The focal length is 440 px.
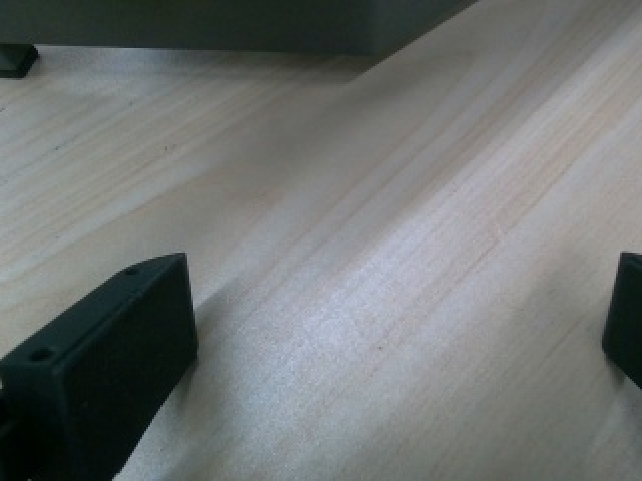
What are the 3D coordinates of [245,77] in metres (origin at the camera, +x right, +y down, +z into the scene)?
(-0.024, -0.053, 0.144)

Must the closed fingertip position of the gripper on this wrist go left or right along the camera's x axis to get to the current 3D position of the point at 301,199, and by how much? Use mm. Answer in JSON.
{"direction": "left", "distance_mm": 24}

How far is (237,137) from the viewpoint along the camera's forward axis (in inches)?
5.21

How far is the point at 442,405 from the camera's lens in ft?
0.30

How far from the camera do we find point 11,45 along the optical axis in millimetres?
145

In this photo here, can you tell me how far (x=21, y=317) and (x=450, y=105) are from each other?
0.13m

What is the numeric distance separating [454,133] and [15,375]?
11.6 centimetres

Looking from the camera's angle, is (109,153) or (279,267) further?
(109,153)

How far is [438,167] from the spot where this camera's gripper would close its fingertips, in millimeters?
33

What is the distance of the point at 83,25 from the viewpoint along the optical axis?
0.13m

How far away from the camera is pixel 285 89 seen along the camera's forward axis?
0.14 meters

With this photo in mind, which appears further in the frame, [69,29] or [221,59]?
[221,59]

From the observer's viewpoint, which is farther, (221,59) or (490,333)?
(221,59)

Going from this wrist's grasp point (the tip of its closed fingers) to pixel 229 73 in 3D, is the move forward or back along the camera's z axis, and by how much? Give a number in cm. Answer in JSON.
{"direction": "forward", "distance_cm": 3.4}

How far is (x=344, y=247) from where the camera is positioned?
11.2cm

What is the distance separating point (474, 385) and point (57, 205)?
11.8 cm

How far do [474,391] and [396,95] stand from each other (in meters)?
0.09

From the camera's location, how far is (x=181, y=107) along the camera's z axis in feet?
0.46

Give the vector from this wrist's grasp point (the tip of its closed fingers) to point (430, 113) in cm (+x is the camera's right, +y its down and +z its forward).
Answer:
(1.5, -4.7, 1.9)

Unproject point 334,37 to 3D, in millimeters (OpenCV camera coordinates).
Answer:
(4, -52, 111)

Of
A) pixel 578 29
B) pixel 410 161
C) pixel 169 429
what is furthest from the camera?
pixel 578 29

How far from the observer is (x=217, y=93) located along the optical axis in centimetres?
14.2

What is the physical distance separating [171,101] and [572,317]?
131mm

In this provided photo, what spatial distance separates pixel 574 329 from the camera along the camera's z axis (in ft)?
0.32

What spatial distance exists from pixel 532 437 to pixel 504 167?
71 millimetres

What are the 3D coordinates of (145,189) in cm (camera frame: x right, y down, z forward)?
(-4.8, -1.4, 12.5)

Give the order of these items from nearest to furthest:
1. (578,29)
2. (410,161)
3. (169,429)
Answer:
1. (169,429)
2. (410,161)
3. (578,29)
